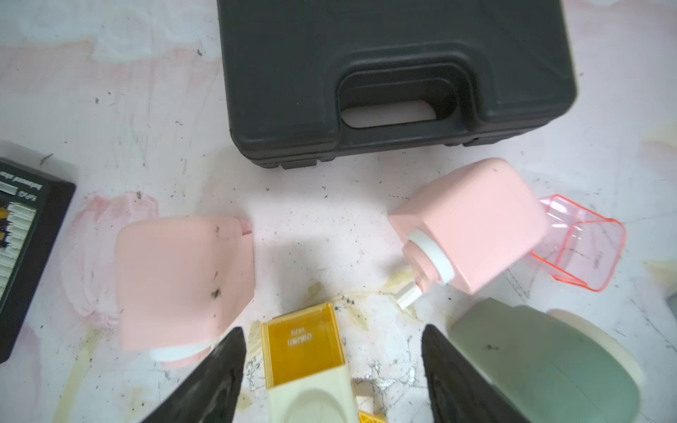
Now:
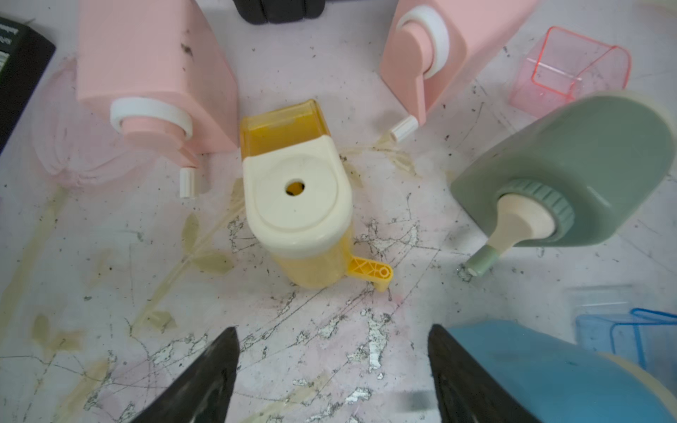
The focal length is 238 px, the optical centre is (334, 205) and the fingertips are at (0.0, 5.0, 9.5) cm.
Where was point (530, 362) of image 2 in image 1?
out of view
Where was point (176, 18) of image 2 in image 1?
[204, 264]
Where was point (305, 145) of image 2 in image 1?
[322, 377]
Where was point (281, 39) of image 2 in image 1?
[294, 178]
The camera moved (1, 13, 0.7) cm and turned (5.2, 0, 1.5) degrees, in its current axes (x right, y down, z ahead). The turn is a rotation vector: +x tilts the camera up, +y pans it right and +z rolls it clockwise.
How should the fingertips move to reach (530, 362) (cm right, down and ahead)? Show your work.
Same point in image 1: out of view, so can't triangulate
Depth by eye ≈ 11.2 cm
Right of the camera ≈ 9.3 cm
Down from the camera ≈ 7.0 cm
Offset = (right, down, depth) − fingertips = (9.3, 7.0, 11.2) − (0.0, 5.0, 9.5) = (9.3, 2.0, 1.7) cm
Between the fingers? no
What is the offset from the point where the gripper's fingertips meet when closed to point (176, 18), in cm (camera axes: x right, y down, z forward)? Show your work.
Same point in image 1: (204, 264)
Lens distortion: small
Corrected for the turn = (204, 264) rotated by (-5.2, 0, -1.5) degrees = (202, 291)
Shift in y = 291 − 18 = 273 px
Pixels from centre = 291 − 205 = 86 px
Depth = (focal length × move down − pixels from centre × move ahead) / shift = (238 × 13 − 86 × 0.7) / 273 = (3094 − 60.2) / 273 = 3033.8 / 273 = 11.1 cm
Right of the camera ≈ -7.4 cm
Down from the camera ≈ -8.2 cm
Offset = (right, down, depth) − fingertips = (-7.4, -8.2, 11.1) − (0.0, 5.0, 9.5) = (-7.4, -13.2, 1.6) cm
Between the fingers? no
